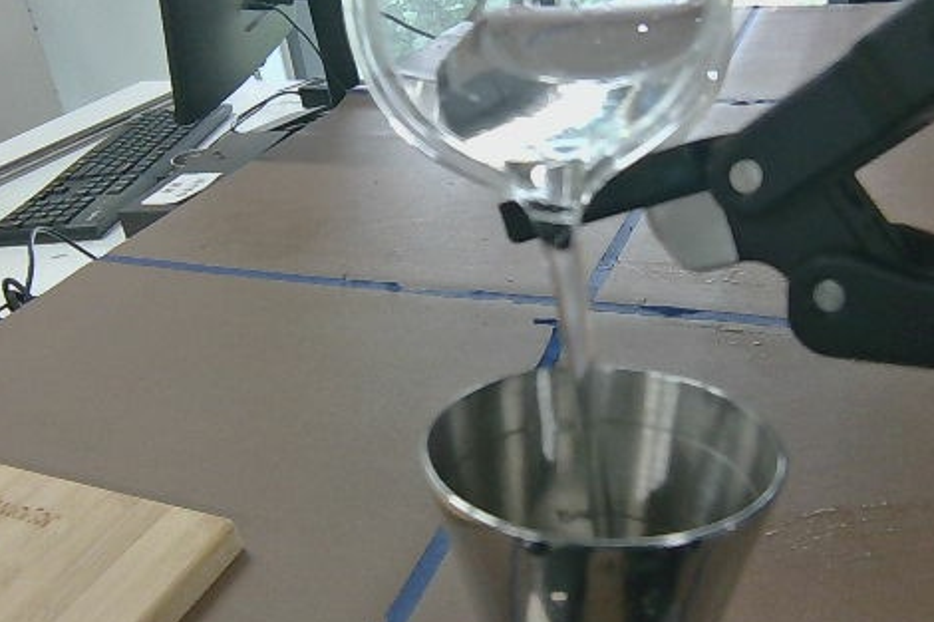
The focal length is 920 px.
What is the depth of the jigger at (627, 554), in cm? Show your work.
True size ≈ 4.4 cm
Edge pixels: (456, 554), (748, 554)
Size in pixels = 748 - 456 = 292 px
Distance from the camera = focal length · true size / size in pixels = 920 · 4.4 / 292 = 13.9 cm
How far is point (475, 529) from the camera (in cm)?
13.4
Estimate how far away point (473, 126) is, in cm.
12.8
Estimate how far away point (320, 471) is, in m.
0.46
